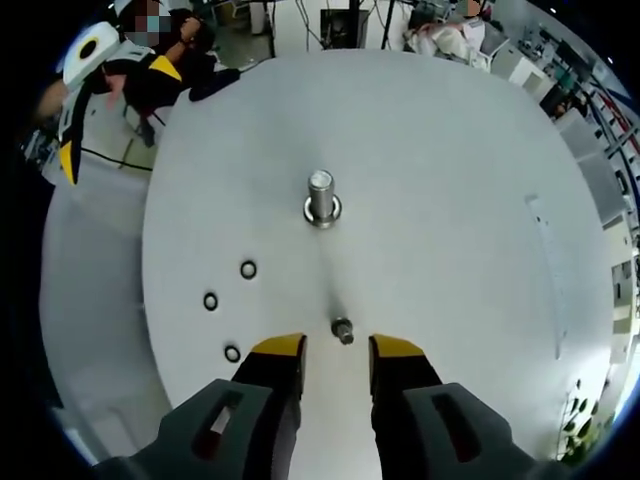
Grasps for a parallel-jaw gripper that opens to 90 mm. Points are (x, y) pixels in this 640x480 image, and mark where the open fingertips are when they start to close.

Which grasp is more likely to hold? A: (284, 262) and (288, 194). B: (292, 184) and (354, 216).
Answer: B

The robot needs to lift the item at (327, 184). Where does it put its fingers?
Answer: [[297, 204], [345, 198]]

